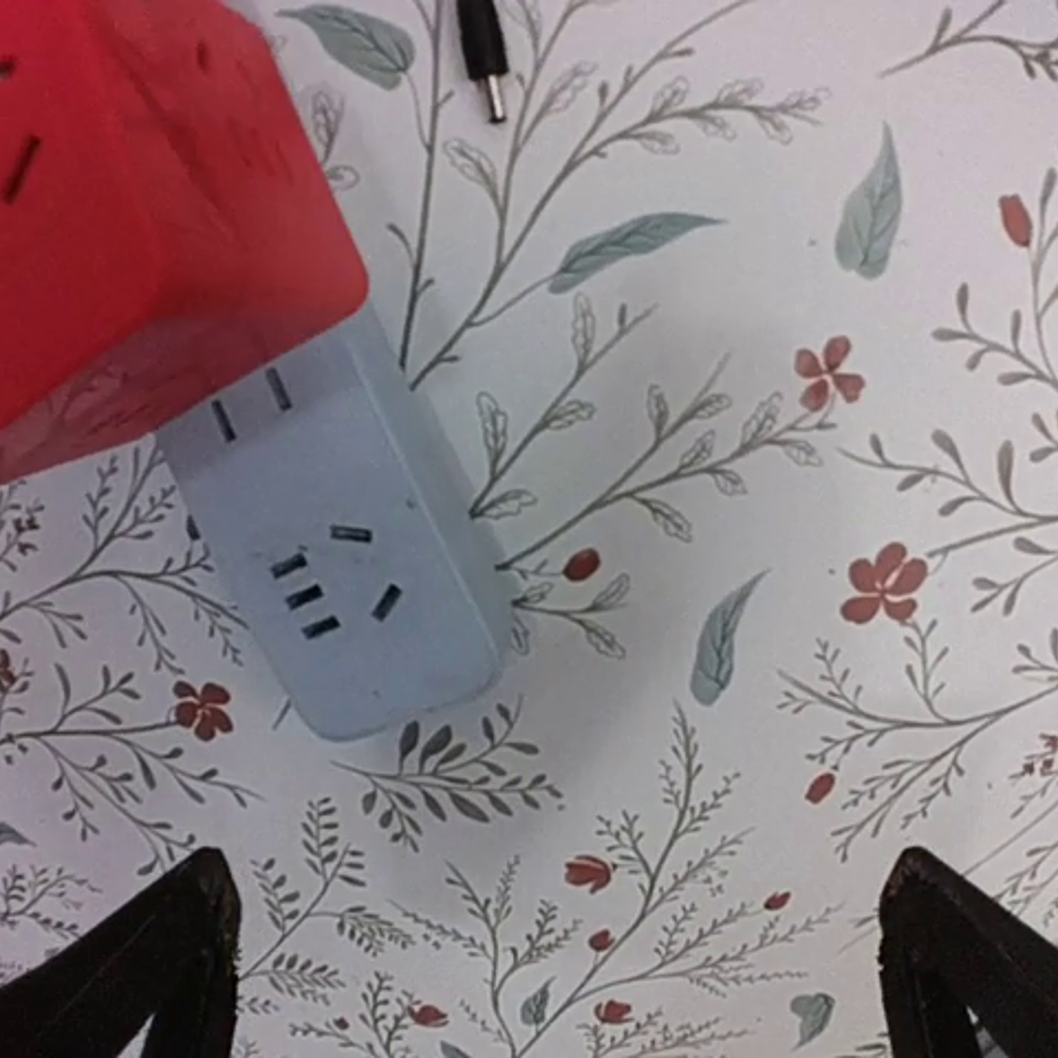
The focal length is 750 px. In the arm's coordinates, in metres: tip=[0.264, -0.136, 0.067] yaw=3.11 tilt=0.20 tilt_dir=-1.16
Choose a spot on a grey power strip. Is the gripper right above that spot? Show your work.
Grey power strip: pixel (333, 585)
Spot straight below the gripper: (588, 684)
Gap right in the image ≈ -0.044 m
Gap up in the image ≈ 0.030 m
Image right, in the arm's axes = (cos(yaw), sin(yaw)) = (cos(3.11), sin(3.11)) = (-1.000, 0.032)
Image up, in the arm's axes = (-sin(yaw), cos(yaw)) = (-0.032, -1.000)
Move = gap right × image right + gap up × image up = -0.044 × (-1.000, 0.032) + 0.030 × (-0.032, -1.000) = (0.043, -0.031) m
New position = tip + move = (0.264, -0.136) + (0.043, -0.031) = (0.307, -0.167) m
Distance to move = √(0.043² + (-0.031)²) = 0.053 m
Lined up (within 0.02 m)? 0.053 ≥ 0.02, so no
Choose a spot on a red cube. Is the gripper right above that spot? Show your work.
Red cube: pixel (69, 221)
Spot straight below the gripper: (588, 684)
Gap right in the image ≈ -0.047 m
Gap up in the image ≈ 0.087 m
Image right, in the arm's axes = (cos(yaw), sin(yaw)) = (cos(3.11), sin(3.11)) = (-1.000, 0.032)
Image up, in the arm's axes = (-sin(yaw), cos(yaw)) = (-0.032, -1.000)
Move = gap right × image right + gap up × image up = -0.047 × (-1.000, 0.032) + 0.087 × (-0.032, -1.000) = (0.044, -0.089) m
New position = tip + move = (0.264, -0.136) + (0.044, -0.089) = (0.308, -0.225) m
Distance to move = √(0.044² + (-0.089)²) = 0.099 m
Lined up (within 0.02 m)? 0.099 ≥ 0.02, so no
